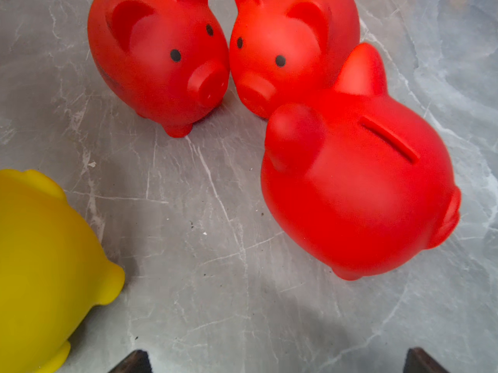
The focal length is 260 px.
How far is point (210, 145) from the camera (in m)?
0.257
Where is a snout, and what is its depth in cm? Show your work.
Position in the image: (209, 79)
Opposite edges: (197, 101), (222, 63)
Size in pixels = √((222 - 197)² + (101 - 63)²) = 45 px
True size ≈ 3.6 cm
Distance from the camera = focal length × true size / size in pixels = 260 × 3.6 / 45 = 20.8 cm
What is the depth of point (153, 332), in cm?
18.7
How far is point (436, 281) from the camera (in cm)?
19.5
